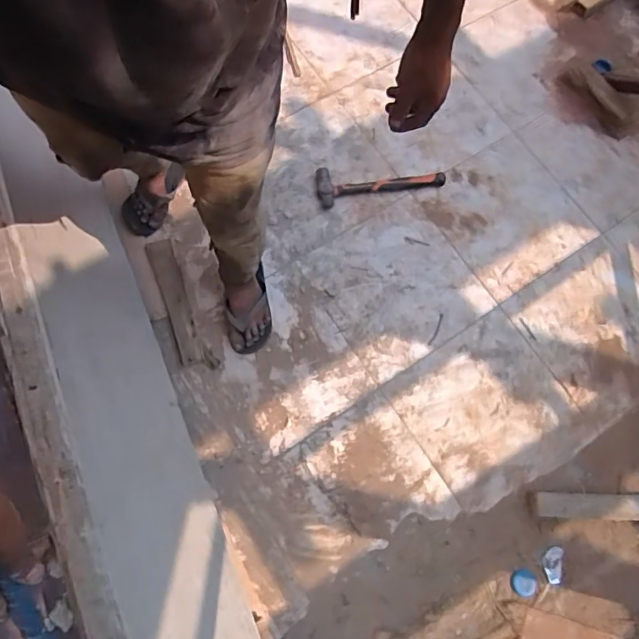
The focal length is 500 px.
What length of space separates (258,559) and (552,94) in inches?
60.01

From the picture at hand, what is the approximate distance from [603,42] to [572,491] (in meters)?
1.336

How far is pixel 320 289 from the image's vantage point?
131.2cm

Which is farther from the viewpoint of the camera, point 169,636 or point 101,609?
point 169,636

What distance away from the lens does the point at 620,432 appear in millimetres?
1282

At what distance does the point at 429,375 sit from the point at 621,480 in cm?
52.7

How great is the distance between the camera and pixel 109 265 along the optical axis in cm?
112.0

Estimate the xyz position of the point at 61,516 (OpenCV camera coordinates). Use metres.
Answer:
(-0.357, 0.271, 0.698)

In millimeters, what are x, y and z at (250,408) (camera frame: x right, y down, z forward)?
(-168, 216, 1227)

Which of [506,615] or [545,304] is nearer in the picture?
[506,615]

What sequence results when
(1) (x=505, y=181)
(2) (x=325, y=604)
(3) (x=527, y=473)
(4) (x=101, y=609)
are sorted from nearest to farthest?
(4) (x=101, y=609) < (2) (x=325, y=604) < (3) (x=527, y=473) < (1) (x=505, y=181)

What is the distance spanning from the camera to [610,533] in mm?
1208

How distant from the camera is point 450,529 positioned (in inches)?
46.45

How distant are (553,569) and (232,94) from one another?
1212 millimetres

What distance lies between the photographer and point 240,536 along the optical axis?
1.136 metres

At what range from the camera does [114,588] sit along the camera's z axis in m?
0.676

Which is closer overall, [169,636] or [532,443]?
[169,636]

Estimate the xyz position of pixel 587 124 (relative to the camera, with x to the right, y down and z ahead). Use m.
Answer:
(0.798, -0.584, 1.456)

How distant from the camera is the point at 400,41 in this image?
148.9cm

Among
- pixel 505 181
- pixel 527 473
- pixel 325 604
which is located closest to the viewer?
pixel 325 604

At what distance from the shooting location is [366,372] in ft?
4.124

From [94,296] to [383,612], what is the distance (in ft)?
2.976

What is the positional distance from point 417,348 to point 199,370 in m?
0.548
